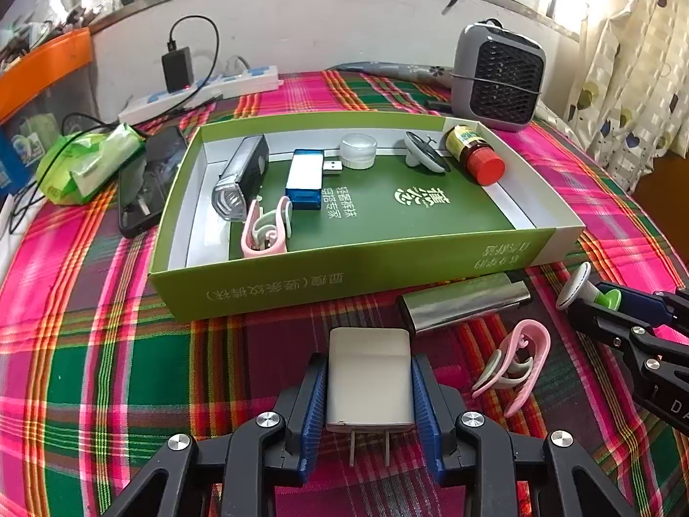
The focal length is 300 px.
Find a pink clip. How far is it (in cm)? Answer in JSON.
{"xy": [514, 368], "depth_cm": 12.1}
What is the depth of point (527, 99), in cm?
27.4
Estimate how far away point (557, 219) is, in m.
0.178
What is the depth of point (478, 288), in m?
0.150
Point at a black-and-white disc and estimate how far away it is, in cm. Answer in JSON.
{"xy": [424, 153], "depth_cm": 20.0}
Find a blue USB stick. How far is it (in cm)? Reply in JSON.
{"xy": [305, 177], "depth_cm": 17.2}
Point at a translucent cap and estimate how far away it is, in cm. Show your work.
Pixel: (359, 150)
Opposite edges: (339, 149), (376, 154)
Size in pixels = sqrt((376 - 339)**2 + (154 - 149)**2) = 37 px
True size ~ 2.7 cm
Distance from the camera = focal length * true size / size in pixels = 300 * 2.7 / 37 = 21.9 cm
